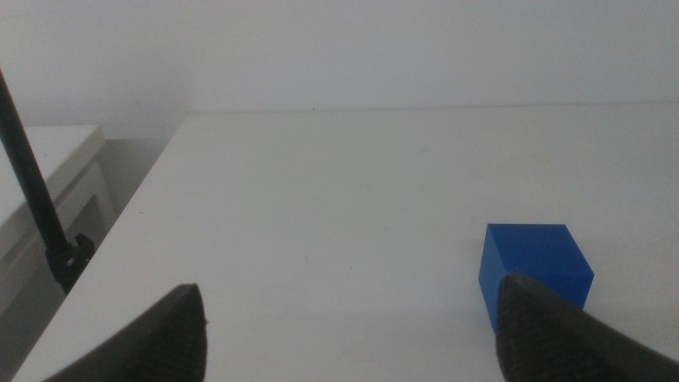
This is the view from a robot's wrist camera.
Putting the blue cube at (534, 249) and the black rod at (38, 205) in a lunchbox without changing their sideways order in the image, on which side does the black rod at (38, 205) end up: right or left?
A. right
B. left

B

Cutting the photo along a vertical line between the black rod at (38, 205) and the blue cube at (534, 249), which half, left or right, would the blue cube at (534, 249) end up in?
A. left
B. right

B

